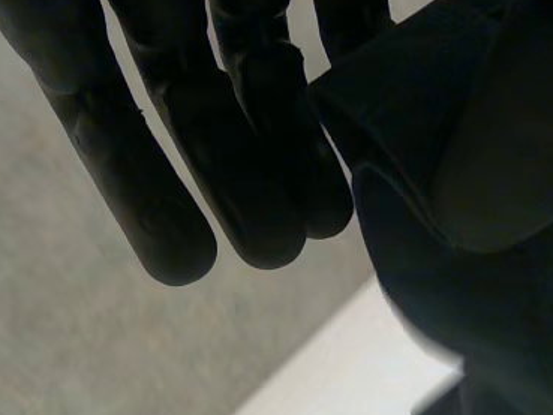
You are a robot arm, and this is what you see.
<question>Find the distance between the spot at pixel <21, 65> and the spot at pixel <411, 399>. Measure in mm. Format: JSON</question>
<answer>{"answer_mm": 570}</answer>
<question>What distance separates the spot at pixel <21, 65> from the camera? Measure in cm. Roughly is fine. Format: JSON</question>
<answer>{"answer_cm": 72}</answer>
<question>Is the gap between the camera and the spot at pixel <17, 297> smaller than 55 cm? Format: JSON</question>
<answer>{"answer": false}</answer>
